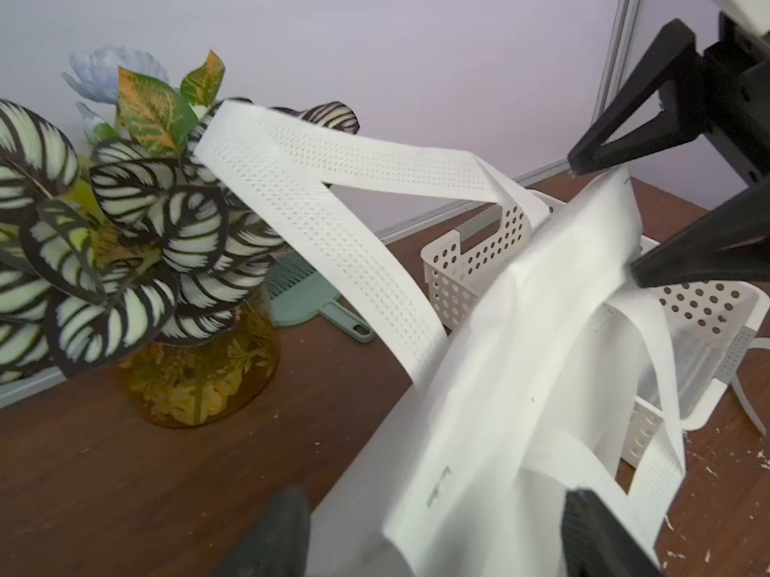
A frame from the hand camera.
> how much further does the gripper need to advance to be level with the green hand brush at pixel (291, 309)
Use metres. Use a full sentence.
The remaining forward travel before the fingers are even with the green hand brush at pixel (291, 309) is 0.366 m.
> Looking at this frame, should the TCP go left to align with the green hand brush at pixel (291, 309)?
Yep
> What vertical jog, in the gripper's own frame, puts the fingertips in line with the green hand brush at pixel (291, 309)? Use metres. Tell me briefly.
Go 0.198 m down.
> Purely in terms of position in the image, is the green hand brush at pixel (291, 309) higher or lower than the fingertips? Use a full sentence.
The green hand brush at pixel (291, 309) is higher in the image.
